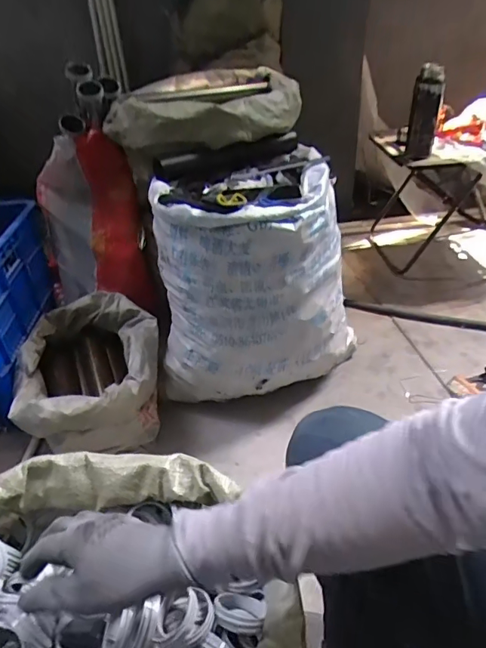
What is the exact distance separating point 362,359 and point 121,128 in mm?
826

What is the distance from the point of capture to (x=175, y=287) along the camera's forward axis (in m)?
1.012

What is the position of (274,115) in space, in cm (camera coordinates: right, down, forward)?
(7.0, -46.7, 108.1)

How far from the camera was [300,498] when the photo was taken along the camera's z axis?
0.377 meters

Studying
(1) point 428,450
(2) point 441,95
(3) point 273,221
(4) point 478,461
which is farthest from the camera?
(2) point 441,95

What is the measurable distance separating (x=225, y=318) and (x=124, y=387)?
25.5 cm

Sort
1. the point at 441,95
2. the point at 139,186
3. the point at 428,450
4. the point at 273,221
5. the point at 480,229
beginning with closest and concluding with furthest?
the point at 428,450 < the point at 273,221 < the point at 139,186 < the point at 441,95 < the point at 480,229

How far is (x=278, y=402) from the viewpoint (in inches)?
47.04

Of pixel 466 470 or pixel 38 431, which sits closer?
pixel 466 470

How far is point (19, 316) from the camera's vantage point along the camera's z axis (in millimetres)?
1140

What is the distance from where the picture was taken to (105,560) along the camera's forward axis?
390mm

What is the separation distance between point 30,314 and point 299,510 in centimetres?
101.5

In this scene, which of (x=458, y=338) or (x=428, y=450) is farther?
(x=458, y=338)

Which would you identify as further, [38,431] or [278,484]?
[38,431]

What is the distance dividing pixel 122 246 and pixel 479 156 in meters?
1.012

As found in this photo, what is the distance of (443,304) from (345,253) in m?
0.397

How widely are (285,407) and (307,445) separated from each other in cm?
70.1

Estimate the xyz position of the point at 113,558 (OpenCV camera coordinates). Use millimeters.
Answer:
(-106, 191, 392)

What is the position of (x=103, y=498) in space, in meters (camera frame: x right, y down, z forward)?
(-0.165, 0.207, 0.571)

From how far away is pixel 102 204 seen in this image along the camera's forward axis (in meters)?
1.237

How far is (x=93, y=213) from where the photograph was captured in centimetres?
125.3

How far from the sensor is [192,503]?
1.846 feet

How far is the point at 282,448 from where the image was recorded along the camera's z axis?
3.607ft
